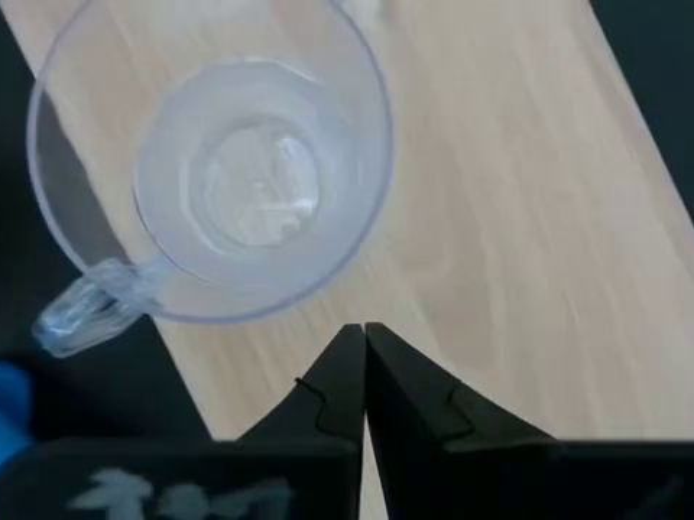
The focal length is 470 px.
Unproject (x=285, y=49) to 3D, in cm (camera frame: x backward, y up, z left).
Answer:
(-17.7, 8.0, 2.4)

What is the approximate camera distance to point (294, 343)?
181 mm

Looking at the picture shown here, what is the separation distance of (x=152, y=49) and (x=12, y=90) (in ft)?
0.31

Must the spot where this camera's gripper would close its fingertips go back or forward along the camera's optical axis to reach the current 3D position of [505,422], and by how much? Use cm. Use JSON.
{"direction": "back", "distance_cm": 4.6}

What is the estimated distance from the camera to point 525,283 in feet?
0.60

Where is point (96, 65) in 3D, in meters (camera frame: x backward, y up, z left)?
(-0.173, 0.075, 0.096)

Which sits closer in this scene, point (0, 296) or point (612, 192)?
point (612, 192)

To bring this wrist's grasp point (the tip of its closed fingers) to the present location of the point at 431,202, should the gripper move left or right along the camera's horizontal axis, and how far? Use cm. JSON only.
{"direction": "right", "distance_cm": 2.9}

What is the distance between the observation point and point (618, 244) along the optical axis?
0.606ft

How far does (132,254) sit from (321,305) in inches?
2.96

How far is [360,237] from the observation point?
0.18m

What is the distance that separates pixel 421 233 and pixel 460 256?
17mm

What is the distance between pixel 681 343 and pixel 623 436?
42 millimetres

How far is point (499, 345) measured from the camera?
0.18 metres

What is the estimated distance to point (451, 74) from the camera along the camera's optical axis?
180 mm

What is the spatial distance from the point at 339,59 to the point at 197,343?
0.12m

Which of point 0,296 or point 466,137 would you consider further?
point 0,296

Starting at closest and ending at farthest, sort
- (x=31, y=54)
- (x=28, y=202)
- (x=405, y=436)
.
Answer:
1. (x=405, y=436)
2. (x=31, y=54)
3. (x=28, y=202)

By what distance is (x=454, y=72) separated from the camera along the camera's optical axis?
0.591 ft

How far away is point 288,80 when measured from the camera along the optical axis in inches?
6.97

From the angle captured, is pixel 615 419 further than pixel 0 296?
No

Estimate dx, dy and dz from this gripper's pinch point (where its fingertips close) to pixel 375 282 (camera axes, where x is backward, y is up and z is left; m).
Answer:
(-0.072, 0.010, -0.007)

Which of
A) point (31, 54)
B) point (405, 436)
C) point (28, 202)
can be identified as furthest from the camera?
point (28, 202)

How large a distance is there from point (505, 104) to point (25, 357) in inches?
9.61

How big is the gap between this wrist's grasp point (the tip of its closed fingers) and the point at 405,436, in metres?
0.04

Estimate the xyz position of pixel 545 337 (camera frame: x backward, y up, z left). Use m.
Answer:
(-0.186, -0.030, -0.076)

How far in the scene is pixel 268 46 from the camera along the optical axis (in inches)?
6.95
